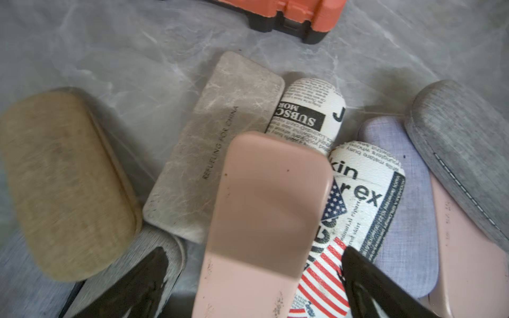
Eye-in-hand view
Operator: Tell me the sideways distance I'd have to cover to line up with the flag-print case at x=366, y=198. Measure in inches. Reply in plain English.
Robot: The lateral shift required before the jaws line up with the flag-print case at x=366, y=198 is 3.4 in to the right.
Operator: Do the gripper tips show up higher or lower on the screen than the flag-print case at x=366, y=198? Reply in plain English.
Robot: In the 2D image, the gripper tips appear lower than the flag-print case at x=366, y=198.
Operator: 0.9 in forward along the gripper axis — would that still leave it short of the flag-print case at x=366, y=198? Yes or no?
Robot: yes
